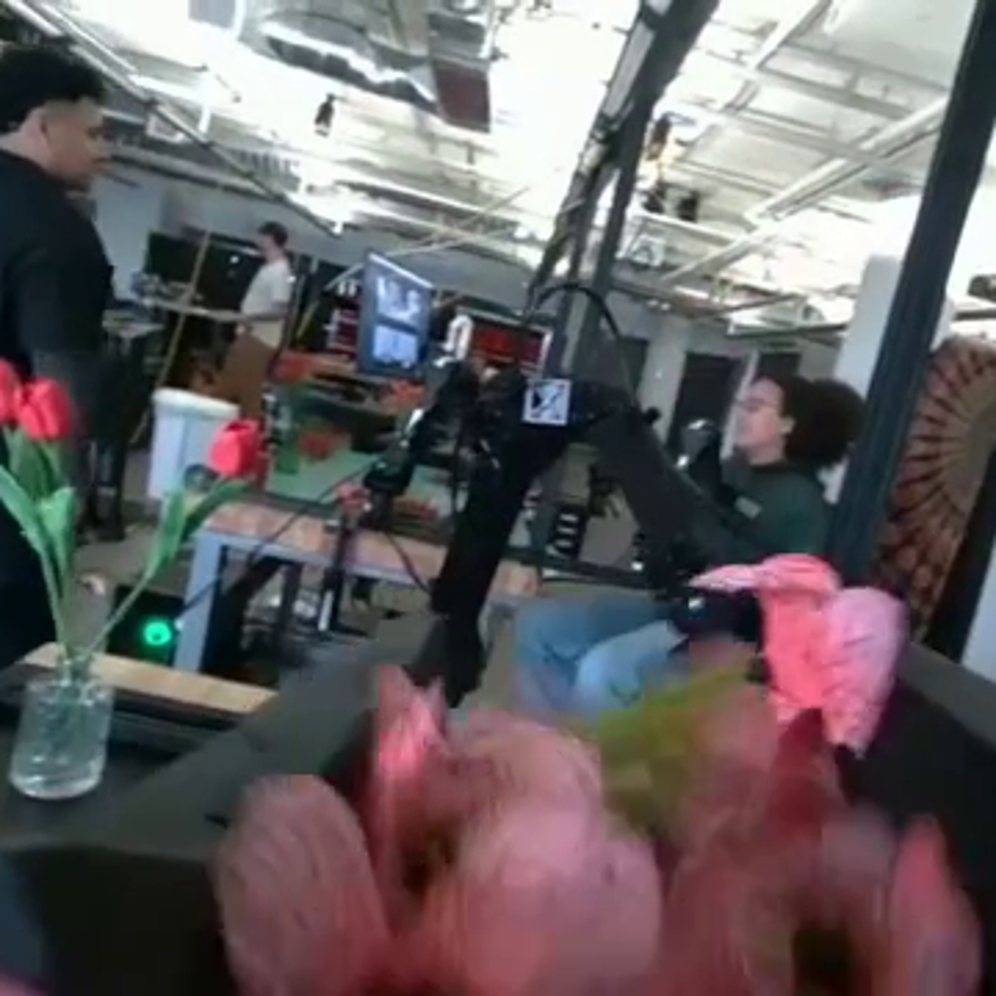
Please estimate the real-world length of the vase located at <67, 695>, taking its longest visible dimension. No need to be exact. 0.11m
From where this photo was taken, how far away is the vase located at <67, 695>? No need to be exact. 0.71m
